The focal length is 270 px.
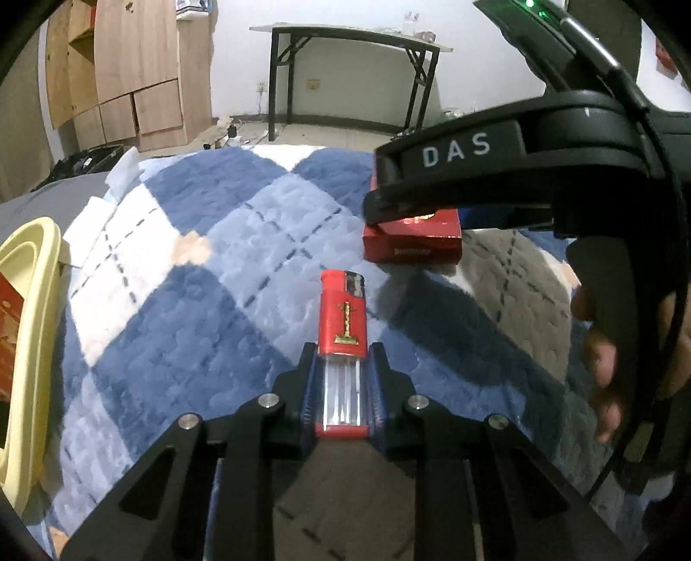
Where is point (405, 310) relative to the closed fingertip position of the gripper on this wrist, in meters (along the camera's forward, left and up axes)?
(0.002, -0.033, 0.021)

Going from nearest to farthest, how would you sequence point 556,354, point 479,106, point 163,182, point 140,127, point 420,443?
point 420,443 < point 556,354 < point 163,182 < point 140,127 < point 479,106

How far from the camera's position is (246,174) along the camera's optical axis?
0.646 feet

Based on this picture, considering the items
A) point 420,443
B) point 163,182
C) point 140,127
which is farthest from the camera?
point 140,127

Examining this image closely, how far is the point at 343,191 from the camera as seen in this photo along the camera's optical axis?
0.189 m

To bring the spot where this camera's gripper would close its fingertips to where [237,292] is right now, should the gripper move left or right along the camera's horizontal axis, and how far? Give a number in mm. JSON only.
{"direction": "left", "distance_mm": 53}

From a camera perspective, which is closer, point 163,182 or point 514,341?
point 514,341

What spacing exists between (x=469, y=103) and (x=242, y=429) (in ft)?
6.552

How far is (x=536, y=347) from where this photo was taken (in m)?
0.122

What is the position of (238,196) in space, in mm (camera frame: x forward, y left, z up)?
(179, 75, 64)

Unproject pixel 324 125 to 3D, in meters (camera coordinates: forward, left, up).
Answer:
(1.514, 0.109, 1.030)

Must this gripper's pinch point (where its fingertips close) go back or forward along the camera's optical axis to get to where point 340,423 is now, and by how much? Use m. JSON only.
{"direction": "back", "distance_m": 0.040}

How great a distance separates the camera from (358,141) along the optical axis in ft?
4.600

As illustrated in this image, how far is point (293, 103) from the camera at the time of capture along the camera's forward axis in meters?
1.427

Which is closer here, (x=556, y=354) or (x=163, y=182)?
(x=556, y=354)

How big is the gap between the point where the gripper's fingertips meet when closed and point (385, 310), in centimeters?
3.1

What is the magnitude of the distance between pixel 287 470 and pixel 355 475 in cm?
2.7

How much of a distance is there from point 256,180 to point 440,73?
68.98 inches

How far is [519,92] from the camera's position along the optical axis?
1.153 metres

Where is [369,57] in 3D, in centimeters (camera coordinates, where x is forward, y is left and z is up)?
(117.2, -17.4, 137.7)

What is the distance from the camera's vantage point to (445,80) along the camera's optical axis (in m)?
1.235

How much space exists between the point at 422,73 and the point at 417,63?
83 mm

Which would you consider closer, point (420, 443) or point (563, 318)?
point (420, 443)

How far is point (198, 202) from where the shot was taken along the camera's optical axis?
0.174 m

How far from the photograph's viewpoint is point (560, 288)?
0.485ft

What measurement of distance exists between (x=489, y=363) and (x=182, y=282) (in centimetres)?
17.1

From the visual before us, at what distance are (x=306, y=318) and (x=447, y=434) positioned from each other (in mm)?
84
